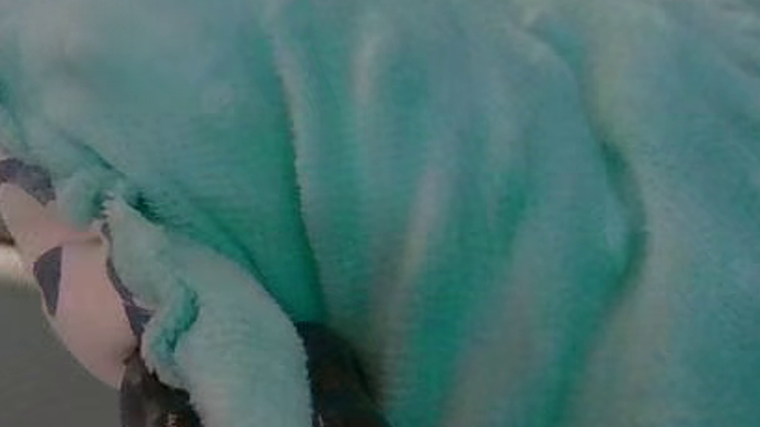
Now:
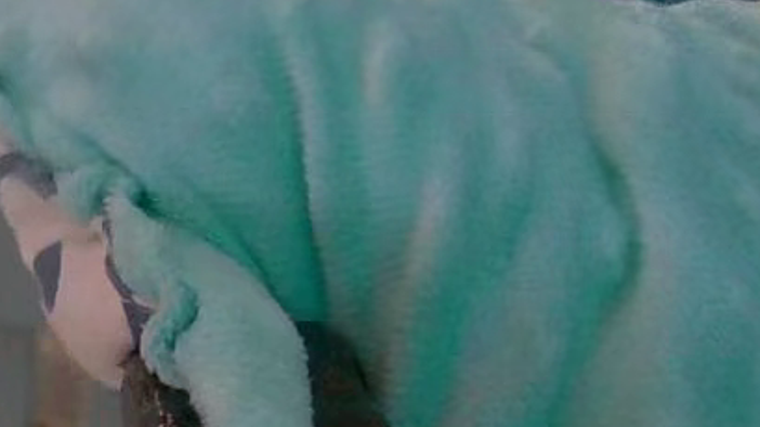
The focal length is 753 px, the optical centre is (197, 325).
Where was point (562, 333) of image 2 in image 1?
moved
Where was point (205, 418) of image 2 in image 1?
on the gripper
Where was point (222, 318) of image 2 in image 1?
moved
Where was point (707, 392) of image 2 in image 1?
moved
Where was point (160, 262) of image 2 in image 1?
moved
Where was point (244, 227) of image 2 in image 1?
moved
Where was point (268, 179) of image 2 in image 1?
moved
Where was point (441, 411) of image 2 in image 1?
moved
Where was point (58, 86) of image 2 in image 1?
moved
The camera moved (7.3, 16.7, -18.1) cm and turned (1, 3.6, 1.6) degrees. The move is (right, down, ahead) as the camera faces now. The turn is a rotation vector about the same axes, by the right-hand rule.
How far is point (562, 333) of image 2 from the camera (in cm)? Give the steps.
In image 1: it moved, so can't triangulate
Estimated depth ≈ 8.8 cm
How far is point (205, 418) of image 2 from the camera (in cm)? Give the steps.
In image 1: it moves with the camera, so can't triangulate
Estimated depth ≈ 6.7 cm
